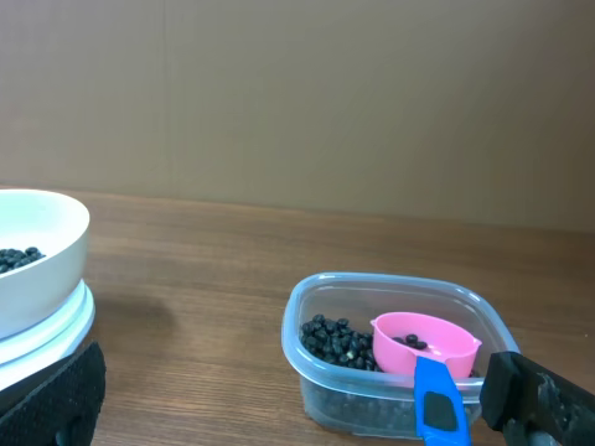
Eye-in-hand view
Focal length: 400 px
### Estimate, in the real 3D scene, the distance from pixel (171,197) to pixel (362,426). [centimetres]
48.1 centimetres

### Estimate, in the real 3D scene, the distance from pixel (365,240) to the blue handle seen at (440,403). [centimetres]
35.9 centimetres

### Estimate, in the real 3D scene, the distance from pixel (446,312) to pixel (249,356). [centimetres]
17.0 centimetres

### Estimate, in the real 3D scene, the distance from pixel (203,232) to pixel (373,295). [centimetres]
28.6 centimetres

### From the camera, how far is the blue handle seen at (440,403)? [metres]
0.204 metres

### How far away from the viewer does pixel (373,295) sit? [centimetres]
33.7 centimetres

